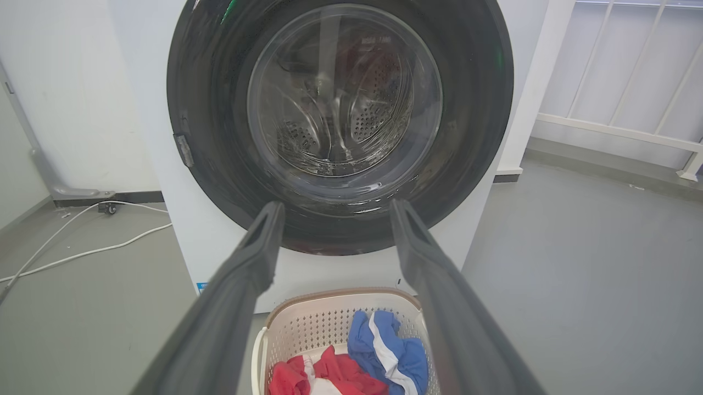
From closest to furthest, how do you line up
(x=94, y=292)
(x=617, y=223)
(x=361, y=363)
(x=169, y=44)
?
(x=169, y=44)
(x=361, y=363)
(x=94, y=292)
(x=617, y=223)

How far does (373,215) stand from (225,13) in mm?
363

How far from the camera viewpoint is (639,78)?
1.27 m

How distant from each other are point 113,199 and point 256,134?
96.3 centimetres

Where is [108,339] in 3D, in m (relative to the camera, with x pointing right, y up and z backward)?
(-0.546, -0.337, -0.581)

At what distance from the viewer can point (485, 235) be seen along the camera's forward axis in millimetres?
953

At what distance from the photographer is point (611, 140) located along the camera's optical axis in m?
1.46

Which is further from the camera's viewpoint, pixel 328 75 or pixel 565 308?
pixel 565 308

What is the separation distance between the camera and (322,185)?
0.51 m

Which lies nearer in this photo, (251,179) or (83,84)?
(251,179)

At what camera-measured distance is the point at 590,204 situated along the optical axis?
1.13 meters

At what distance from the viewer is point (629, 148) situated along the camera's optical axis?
1.42 m

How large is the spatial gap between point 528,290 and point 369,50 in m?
0.76

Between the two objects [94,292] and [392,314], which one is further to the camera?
[94,292]

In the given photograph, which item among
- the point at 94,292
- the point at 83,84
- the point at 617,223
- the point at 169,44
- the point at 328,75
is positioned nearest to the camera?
the point at 169,44

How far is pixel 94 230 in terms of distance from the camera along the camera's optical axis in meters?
0.91

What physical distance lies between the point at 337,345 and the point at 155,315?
17.86 inches

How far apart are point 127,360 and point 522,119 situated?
60.00 inches

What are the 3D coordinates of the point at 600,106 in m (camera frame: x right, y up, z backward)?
(1.386, 0.467, -1.426)

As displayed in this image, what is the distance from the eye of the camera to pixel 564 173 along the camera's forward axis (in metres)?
1.39

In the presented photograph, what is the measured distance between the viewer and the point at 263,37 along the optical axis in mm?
354

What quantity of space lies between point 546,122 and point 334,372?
1854 mm

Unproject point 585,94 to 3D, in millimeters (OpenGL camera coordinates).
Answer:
(1320, 540, -1446)
